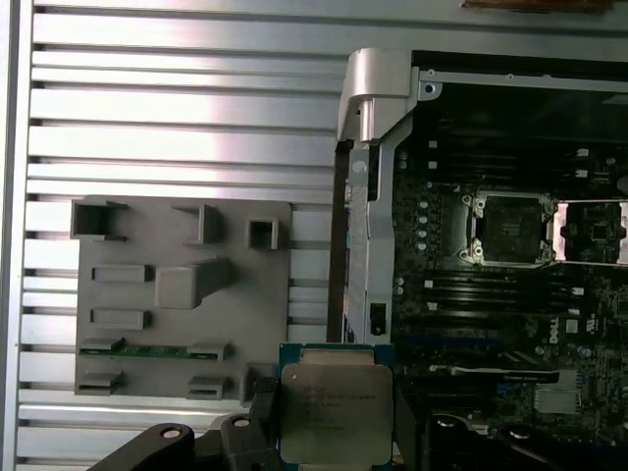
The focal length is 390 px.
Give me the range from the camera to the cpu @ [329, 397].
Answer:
Close to 14.7 cm.
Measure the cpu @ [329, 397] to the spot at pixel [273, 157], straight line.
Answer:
Approximately 30.5 cm.
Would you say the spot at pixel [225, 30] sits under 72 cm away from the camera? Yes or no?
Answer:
yes
